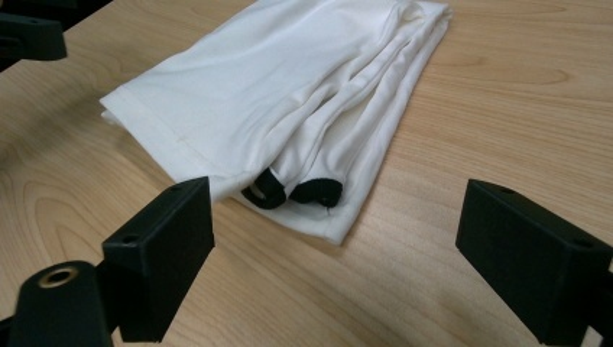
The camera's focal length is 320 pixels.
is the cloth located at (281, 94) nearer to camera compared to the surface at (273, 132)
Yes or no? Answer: No.
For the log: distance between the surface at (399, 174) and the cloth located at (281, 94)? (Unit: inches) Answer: 3.0
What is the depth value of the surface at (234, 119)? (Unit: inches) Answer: 6.9
